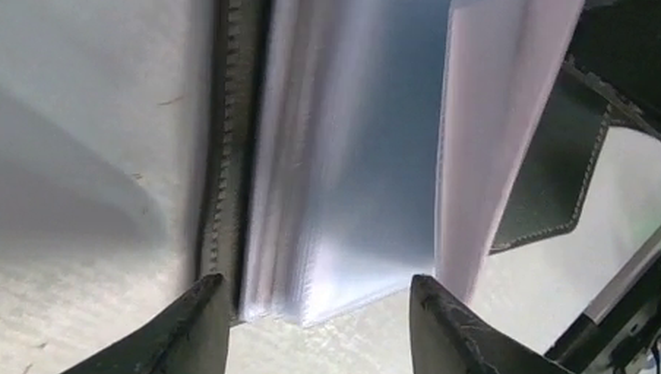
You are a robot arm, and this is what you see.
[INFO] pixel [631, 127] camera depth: 25.8 cm
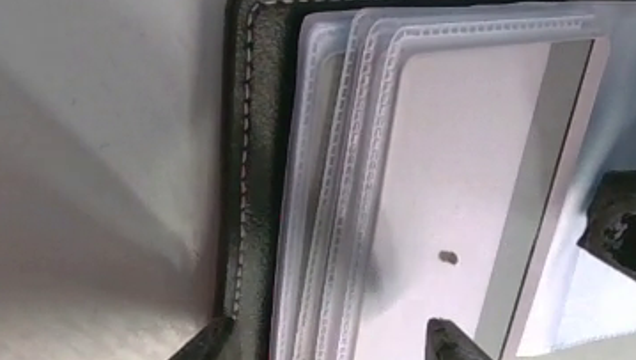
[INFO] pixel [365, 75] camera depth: 13.4 cm
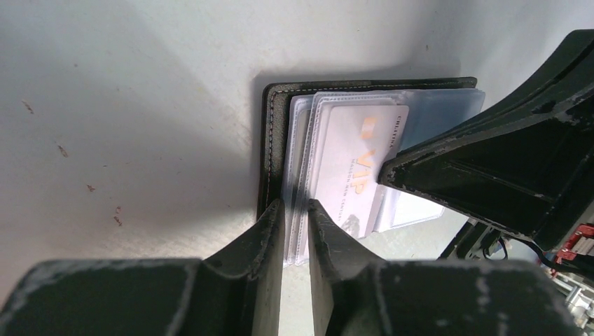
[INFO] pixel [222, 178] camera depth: 13.1 cm
